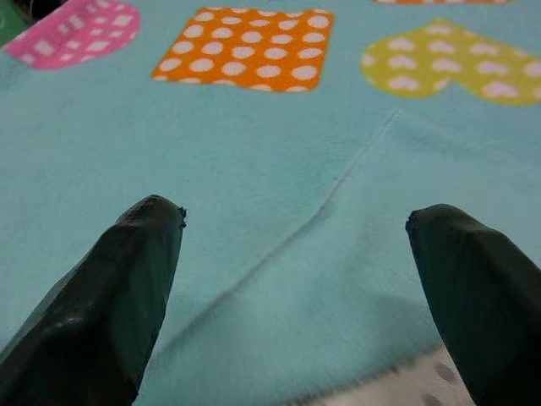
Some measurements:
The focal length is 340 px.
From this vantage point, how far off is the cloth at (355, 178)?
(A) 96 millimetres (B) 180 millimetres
(B) 180 millimetres
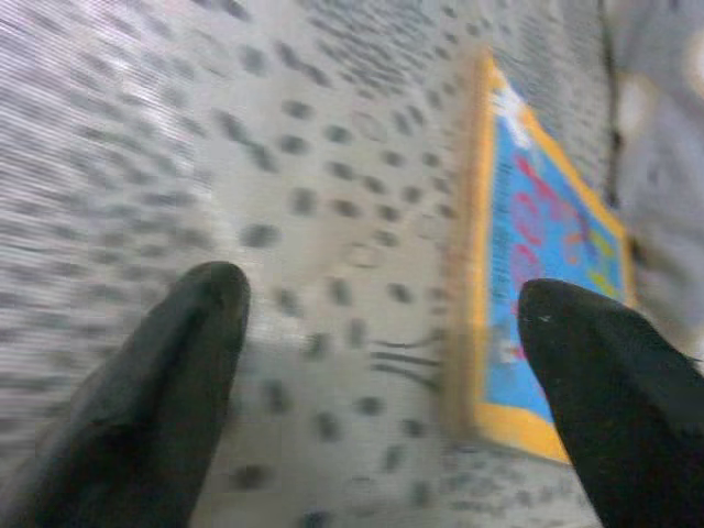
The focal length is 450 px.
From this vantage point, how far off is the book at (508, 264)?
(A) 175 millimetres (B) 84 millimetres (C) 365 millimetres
(A) 175 millimetres
